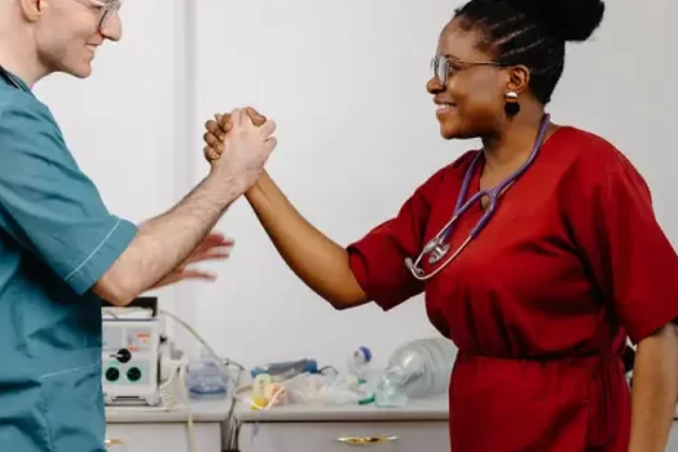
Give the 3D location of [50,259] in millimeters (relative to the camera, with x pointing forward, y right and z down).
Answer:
(1563, -369, 43)

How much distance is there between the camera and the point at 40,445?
62.9 inches

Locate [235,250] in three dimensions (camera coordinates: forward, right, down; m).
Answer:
(3.18, -0.27, 0.06)

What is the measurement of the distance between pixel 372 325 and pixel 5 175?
68.5 inches

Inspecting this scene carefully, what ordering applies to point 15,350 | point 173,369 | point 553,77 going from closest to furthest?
point 15,350 → point 553,77 → point 173,369

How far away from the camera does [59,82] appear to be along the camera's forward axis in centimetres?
315

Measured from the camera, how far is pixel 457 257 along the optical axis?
1852 mm

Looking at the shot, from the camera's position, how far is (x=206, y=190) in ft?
5.81

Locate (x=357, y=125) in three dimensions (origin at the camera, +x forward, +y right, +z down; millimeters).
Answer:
(3166, 49, -264)

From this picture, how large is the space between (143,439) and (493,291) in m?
1.23

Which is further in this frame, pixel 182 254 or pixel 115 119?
pixel 115 119

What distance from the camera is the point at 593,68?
315 centimetres

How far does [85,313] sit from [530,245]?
65 cm

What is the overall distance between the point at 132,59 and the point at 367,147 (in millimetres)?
646

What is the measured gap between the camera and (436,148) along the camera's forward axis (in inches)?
125

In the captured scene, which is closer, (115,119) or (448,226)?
(448,226)

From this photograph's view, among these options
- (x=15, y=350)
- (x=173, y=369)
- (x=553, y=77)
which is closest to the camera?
(x=15, y=350)

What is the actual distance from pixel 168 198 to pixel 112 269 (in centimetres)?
157

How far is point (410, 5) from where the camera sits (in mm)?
3153

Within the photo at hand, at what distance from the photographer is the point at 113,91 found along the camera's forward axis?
3149mm

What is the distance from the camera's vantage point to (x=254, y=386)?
9.20 feet

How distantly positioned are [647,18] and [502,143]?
1.40 m
